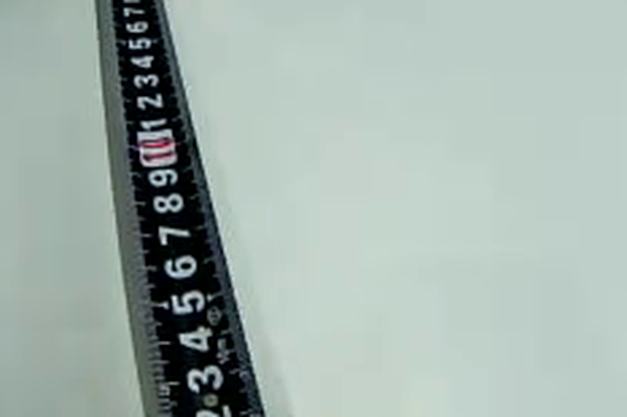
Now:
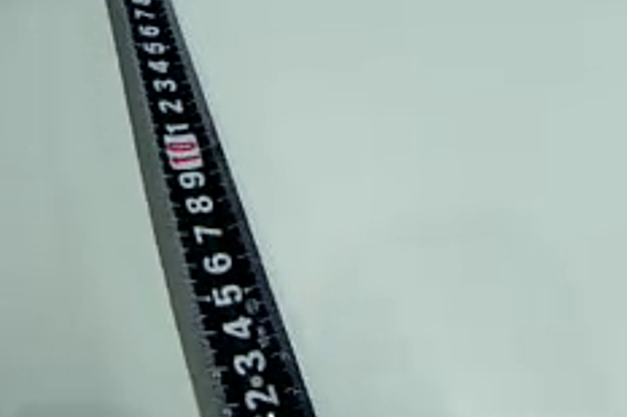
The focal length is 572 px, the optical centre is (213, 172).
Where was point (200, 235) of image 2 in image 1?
[165, 236]
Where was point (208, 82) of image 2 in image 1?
[192, 82]
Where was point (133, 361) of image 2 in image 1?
[83, 369]
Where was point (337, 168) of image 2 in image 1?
[322, 177]
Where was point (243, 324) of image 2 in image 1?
[202, 335]
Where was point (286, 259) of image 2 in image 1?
[258, 271]
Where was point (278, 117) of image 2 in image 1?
[263, 123]
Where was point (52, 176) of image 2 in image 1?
[23, 173]
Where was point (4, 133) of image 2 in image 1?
out of view
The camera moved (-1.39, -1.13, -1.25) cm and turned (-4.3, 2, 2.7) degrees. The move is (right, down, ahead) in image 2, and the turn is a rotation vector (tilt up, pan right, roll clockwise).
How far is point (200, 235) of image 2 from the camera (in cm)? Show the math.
Same point in image 1: (165, 236)
Lens distortion: small
Corrected for the turn = (165, 236) rotated by (4.3, -2, -2.7) degrees = (147, 196)
Parallax in x = 147 − 200 = -53 px
Pixels from centre = 147 − 213 = -66 px
Depth = (focal length × move right − pixels from centre × move ahead) / parallax = (572 × (-1.39) − (-66) × (-1.25)) / (-53) = (-795.08 − 82.5) / (-53) = -877.58 / (-53) = 16.6 cm
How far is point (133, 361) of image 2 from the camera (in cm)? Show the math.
Same point in image 1: (83, 369)
Lens distortion: too large to triangulate
Depth by eye ≈ 15.6 cm
